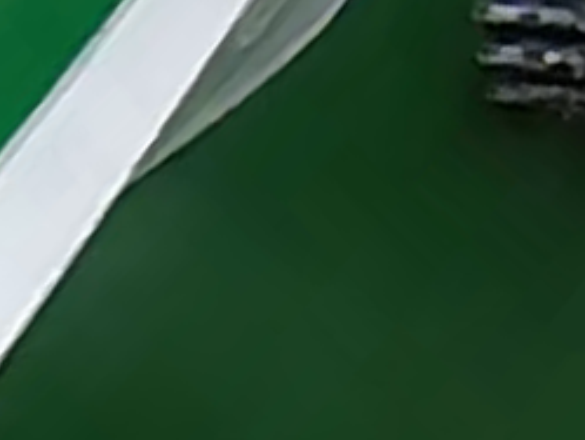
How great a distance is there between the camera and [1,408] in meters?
0.432

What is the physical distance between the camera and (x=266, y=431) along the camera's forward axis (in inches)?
16.08

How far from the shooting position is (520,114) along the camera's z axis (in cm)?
49.5

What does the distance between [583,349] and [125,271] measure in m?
0.128

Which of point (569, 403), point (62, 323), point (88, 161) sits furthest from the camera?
point (88, 161)

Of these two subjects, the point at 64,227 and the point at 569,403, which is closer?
the point at 569,403

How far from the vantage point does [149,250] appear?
47.6cm

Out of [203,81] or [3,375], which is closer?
[3,375]

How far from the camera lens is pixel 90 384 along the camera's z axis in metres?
0.433

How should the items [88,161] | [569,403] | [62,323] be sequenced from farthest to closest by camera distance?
[88,161], [62,323], [569,403]

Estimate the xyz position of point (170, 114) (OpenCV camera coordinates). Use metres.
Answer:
(-0.036, -0.032, 0.524)

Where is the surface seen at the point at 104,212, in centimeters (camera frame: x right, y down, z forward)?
(-5.2, -0.2, 49.0)

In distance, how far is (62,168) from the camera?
0.498 m

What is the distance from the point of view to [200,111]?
52.4 centimetres

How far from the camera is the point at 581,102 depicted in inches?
18.83

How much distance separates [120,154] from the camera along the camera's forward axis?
506 mm

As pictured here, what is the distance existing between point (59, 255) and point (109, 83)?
7.4cm

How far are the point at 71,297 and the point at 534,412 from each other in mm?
131

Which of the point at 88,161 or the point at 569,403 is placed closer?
the point at 569,403

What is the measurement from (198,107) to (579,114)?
0.117 metres

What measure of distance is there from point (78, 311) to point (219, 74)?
109 mm

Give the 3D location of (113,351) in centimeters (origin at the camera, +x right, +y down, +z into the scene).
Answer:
(-4.5, 3.3, 44.2)

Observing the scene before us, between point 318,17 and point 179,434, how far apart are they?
7.00 inches
